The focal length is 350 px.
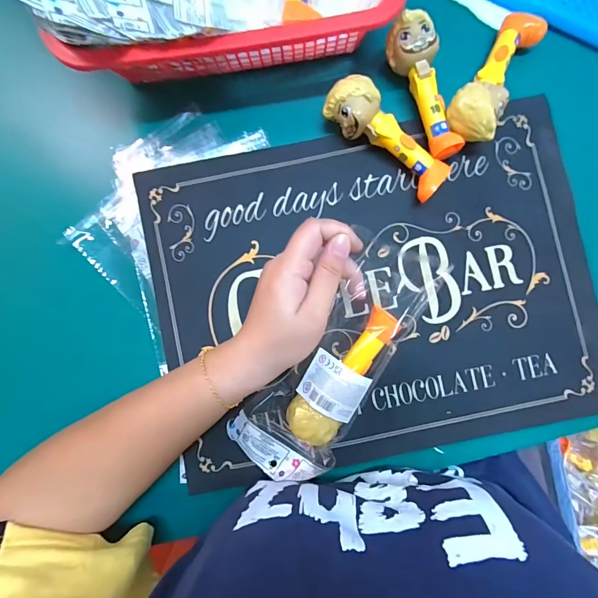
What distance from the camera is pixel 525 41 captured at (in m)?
0.302

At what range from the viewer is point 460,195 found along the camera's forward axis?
12.33 inches

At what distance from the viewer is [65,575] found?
0.740ft

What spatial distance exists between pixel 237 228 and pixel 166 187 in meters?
0.078

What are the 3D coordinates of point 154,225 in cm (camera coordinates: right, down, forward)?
(-13.3, -6.9, 32.8)

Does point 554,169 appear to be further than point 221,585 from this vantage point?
Yes

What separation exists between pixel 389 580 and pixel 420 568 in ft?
0.060

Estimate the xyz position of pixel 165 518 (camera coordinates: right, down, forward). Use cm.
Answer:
(-12.2, 20.1, 32.7)

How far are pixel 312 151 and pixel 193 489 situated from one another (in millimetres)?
328

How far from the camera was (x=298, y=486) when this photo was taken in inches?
9.23

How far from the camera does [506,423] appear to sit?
11.86 inches

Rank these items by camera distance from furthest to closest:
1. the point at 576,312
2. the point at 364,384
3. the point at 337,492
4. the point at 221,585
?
the point at 576,312 → the point at 364,384 → the point at 337,492 → the point at 221,585

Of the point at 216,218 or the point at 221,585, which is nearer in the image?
the point at 221,585

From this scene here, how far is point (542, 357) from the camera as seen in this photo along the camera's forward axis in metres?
0.301

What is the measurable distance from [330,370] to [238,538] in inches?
4.72

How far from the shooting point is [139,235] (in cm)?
33.2

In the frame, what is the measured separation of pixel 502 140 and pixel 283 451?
0.344 m

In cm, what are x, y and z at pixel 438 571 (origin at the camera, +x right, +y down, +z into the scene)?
(7.2, 13.9, 17.6)

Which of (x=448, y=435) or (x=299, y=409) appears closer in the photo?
(x=299, y=409)

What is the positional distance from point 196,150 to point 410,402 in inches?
12.08

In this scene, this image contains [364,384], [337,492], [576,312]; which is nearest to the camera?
[337,492]

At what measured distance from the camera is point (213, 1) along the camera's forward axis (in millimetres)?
297

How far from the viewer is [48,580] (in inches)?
8.60
